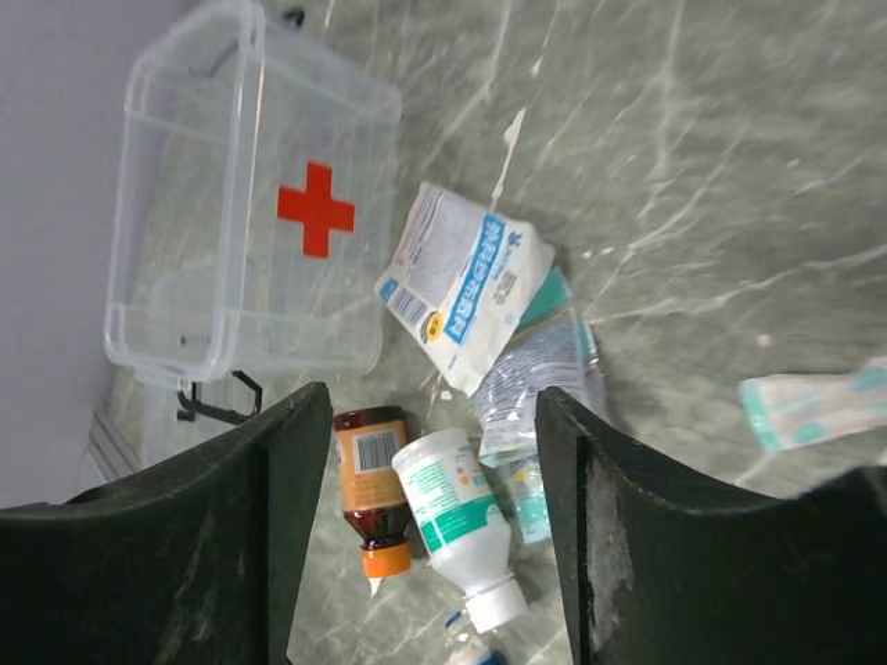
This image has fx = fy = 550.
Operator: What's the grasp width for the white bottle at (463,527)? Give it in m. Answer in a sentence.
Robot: The span of the white bottle at (463,527) from edge to edge is 0.041 meters.
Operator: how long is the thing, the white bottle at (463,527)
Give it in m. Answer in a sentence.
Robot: The span of the white bottle at (463,527) along its longest direction is 0.098 meters.
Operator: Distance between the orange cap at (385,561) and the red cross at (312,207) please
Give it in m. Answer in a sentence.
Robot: The straight-line distance between the orange cap at (385,561) and the red cross at (312,207) is 0.214 meters.
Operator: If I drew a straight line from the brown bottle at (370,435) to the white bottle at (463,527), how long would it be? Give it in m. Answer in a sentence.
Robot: The straight-line distance between the brown bottle at (370,435) and the white bottle at (463,527) is 0.083 meters.
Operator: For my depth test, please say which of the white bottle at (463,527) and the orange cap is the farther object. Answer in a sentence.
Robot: In this photo, of the white bottle at (463,527) and the orange cap, the more distant one is the orange cap.
